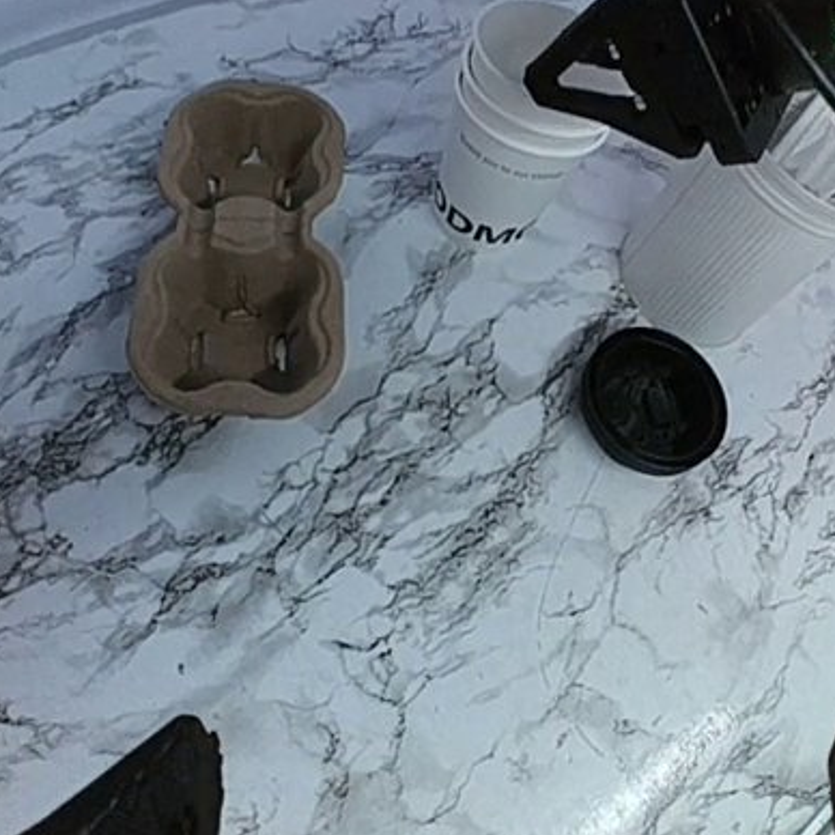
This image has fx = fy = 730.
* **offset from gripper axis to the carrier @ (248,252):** 5.4 inches to the left, then 0.1 inches up
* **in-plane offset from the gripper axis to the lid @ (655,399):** 3.2 inches to the right, then 3.9 inches down
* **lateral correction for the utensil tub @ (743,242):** Right
